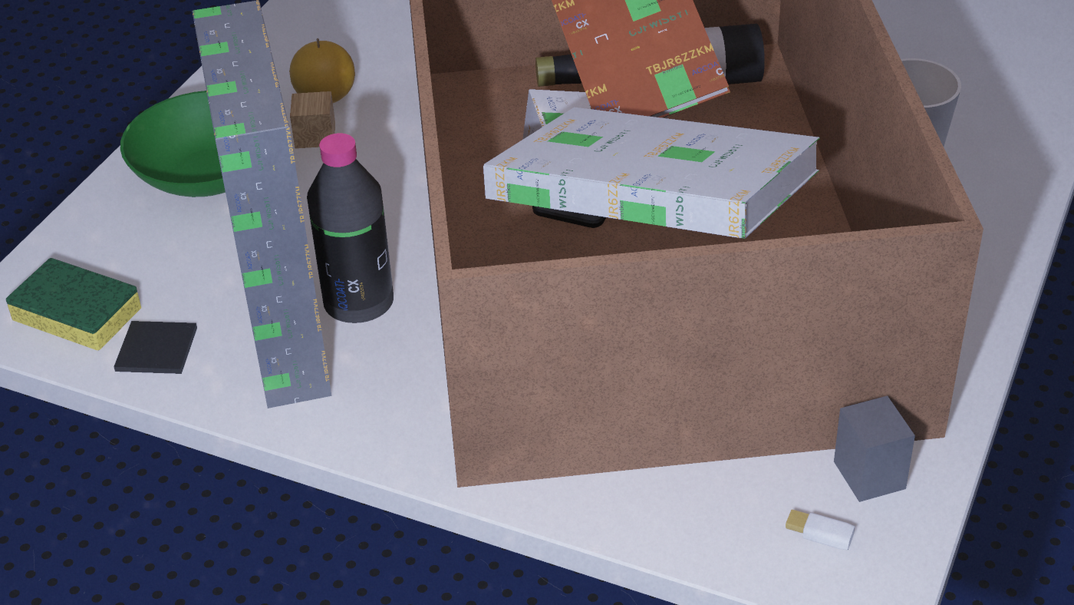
So how far away from us is the tile located at column 156, row 347 in this picture? (in m) 1.48
Which is closer to the camera if you compare the surface at column 111, row 13 and the bottle located at column 349, row 235? bottle located at column 349, row 235
Range to the surface at column 405, row 285? (in m) 1.55
Estimate the distance from the camera to the block located at column 873, row 448. (in m) 1.30
